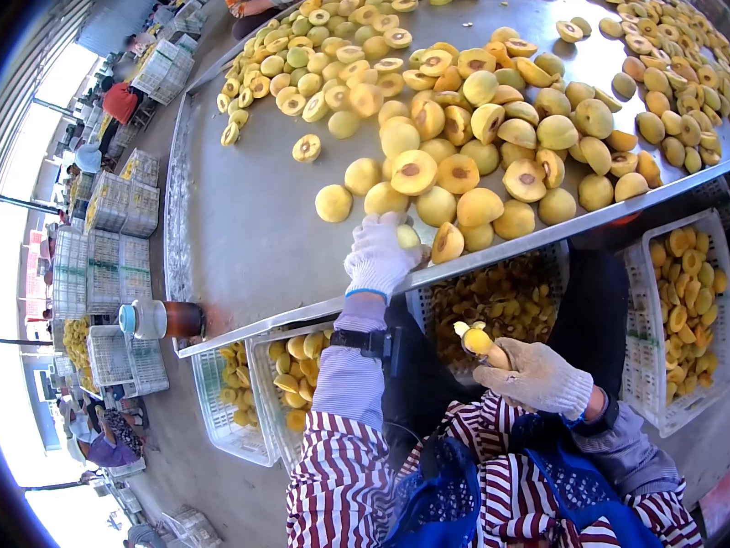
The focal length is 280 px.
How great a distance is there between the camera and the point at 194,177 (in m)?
0.793

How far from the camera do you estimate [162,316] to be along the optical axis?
0.554m

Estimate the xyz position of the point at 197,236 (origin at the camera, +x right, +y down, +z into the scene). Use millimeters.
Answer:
(-498, -107, 721)

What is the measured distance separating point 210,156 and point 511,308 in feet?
3.219

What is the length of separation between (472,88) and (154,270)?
2106 millimetres

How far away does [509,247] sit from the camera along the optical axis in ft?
1.146

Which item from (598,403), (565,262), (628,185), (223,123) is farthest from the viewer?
(223,123)

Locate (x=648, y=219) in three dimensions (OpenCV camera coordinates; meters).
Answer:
(0.806, -0.156, 0.480)

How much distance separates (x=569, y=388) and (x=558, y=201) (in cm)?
27.9

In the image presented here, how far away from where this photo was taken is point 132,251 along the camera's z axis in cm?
147.3

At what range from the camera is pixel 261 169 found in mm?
642

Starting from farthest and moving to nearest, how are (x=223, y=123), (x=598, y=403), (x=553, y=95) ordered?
(x=223, y=123) → (x=553, y=95) → (x=598, y=403)

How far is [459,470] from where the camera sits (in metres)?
0.298

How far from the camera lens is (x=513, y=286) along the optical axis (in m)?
0.613

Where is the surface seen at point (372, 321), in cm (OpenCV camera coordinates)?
(0.8, 5.5, 32.5)

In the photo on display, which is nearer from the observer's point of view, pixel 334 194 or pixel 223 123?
pixel 334 194

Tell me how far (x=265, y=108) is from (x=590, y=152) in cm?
77.8

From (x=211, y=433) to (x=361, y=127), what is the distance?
114.5 cm

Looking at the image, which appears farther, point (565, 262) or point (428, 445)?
point (565, 262)

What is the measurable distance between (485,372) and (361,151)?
1.579ft

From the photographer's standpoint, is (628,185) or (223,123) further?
(223,123)

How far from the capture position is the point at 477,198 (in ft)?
1.220

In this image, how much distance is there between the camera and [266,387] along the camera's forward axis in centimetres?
74.0
